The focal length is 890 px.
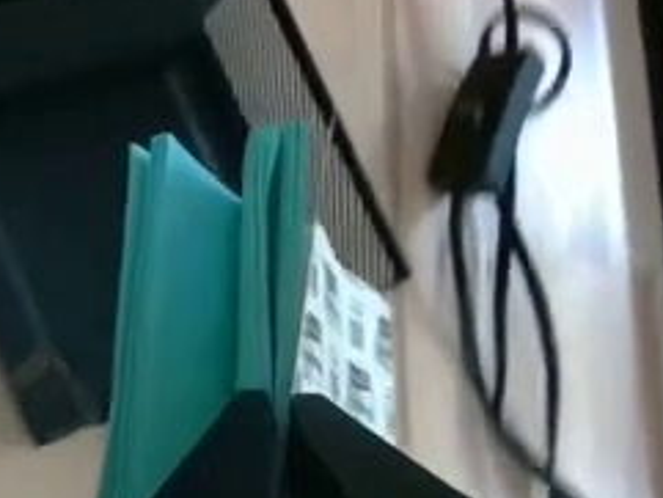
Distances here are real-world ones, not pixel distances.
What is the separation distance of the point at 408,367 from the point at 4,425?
0.452 feet

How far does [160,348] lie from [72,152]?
0.161 metres

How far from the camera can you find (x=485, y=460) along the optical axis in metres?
0.317

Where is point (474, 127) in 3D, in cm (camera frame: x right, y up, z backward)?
(5.0, 4.3, -33.1)

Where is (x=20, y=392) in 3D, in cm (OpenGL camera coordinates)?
(-8.5, -3.9, -23.4)

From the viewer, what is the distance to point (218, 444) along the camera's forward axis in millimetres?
86

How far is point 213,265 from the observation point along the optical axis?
0.123 metres

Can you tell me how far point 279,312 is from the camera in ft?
0.371

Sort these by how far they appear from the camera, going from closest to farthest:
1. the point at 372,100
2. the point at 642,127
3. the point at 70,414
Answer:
the point at 70,414 < the point at 372,100 < the point at 642,127

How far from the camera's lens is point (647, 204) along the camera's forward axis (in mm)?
394

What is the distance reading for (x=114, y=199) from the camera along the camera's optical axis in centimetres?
26.4

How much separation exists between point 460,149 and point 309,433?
25.0 centimetres

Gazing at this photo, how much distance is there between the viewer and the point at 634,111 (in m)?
0.406

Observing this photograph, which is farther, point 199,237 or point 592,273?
point 592,273

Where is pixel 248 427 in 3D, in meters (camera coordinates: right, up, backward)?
(-0.009, -0.018, -0.090)

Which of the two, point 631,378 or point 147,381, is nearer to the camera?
point 147,381

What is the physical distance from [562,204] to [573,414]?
3.25 inches

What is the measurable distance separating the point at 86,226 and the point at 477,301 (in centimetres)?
14.6

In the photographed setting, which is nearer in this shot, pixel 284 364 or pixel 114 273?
pixel 284 364

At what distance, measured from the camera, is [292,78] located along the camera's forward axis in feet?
0.871

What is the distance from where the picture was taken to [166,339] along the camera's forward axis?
11.6 cm

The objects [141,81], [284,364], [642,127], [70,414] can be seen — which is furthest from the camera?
[642,127]

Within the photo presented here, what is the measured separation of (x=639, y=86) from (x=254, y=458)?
370 mm
